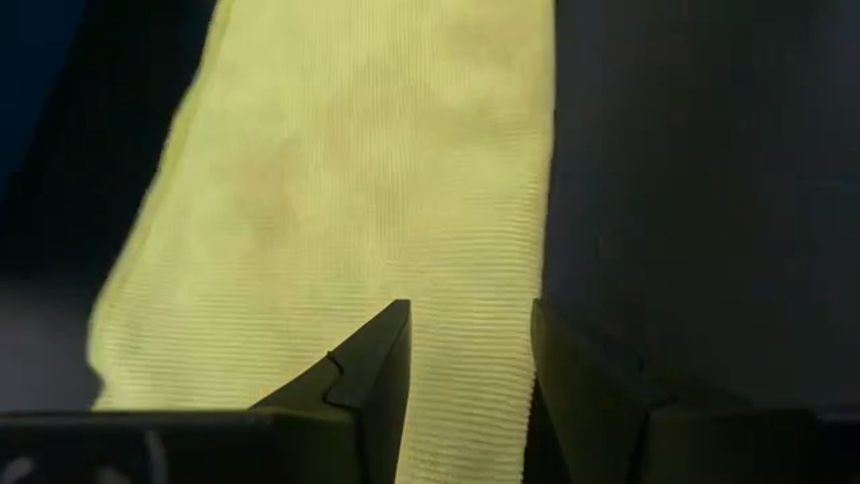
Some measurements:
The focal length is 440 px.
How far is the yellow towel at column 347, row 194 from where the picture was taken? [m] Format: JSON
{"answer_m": 0.162}
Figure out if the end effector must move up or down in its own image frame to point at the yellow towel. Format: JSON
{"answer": "up"}
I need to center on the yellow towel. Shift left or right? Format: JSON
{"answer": "left"}
